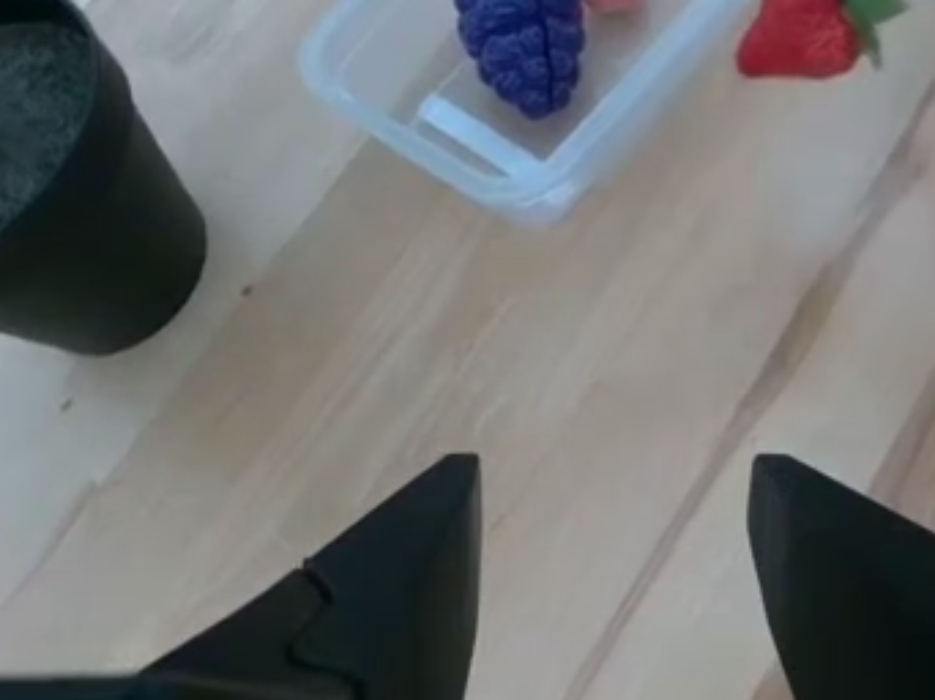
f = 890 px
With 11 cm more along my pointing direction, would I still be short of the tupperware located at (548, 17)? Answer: Yes
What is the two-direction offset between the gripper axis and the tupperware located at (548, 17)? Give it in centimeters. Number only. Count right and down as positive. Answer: (-0.8, -5.8)
